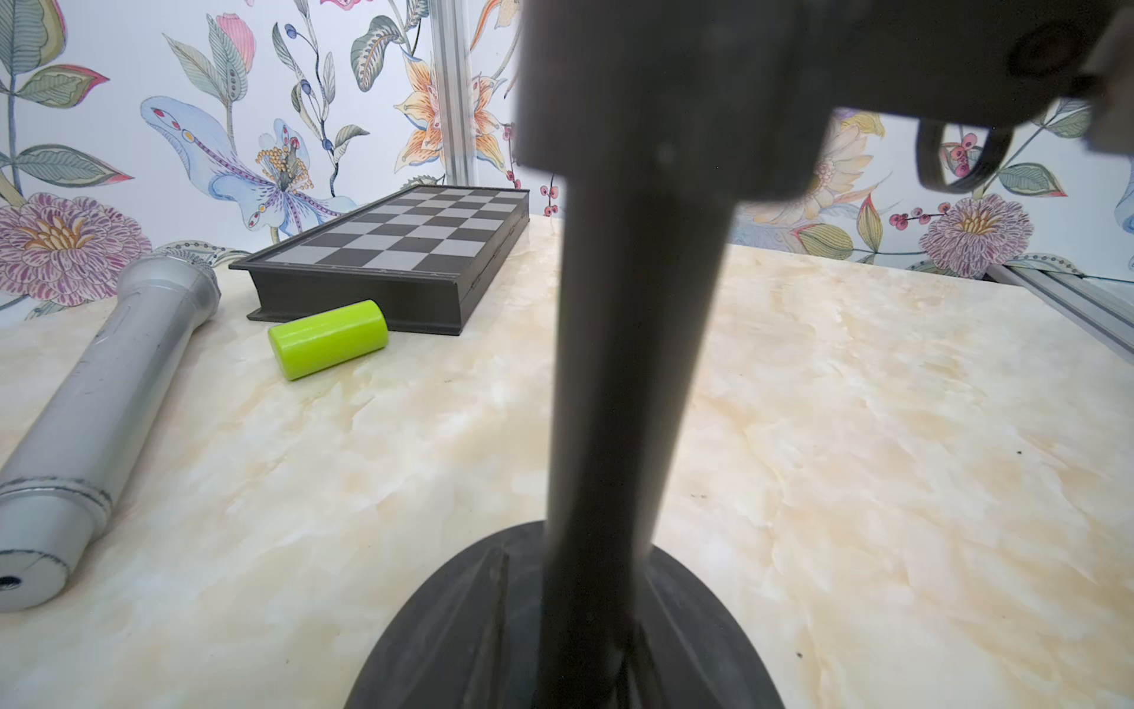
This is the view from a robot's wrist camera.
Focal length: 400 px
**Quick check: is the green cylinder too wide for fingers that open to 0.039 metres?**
Nope

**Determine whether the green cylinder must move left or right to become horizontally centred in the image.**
Right

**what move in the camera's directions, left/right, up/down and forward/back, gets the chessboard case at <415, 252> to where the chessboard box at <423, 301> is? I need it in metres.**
Right: 0.019 metres, then down: 0.039 metres, then back: 0.037 metres

